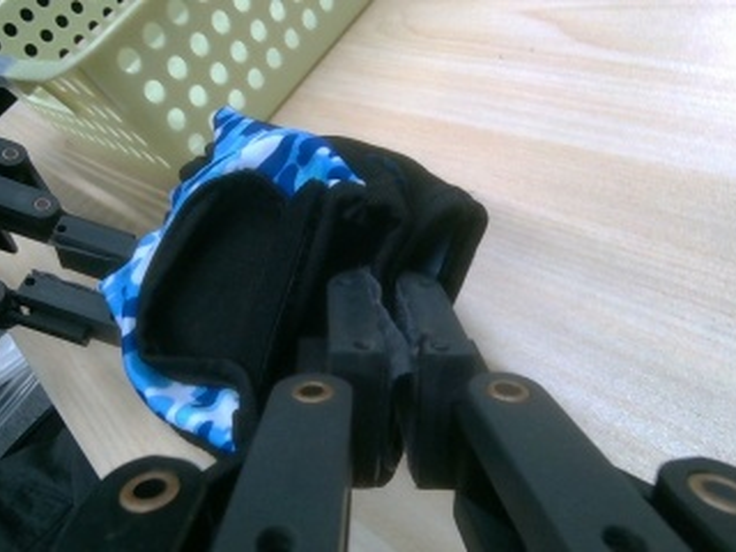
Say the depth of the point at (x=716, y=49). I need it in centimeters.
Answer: 17.9 centimeters
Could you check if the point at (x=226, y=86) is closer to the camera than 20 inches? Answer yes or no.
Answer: yes
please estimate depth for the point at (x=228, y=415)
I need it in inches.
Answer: 3.6 inches
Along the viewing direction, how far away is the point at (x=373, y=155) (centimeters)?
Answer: 11.3 centimeters
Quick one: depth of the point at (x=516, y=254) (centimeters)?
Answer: 16.4 centimeters
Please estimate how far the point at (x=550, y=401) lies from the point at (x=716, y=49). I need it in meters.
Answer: 0.173 meters
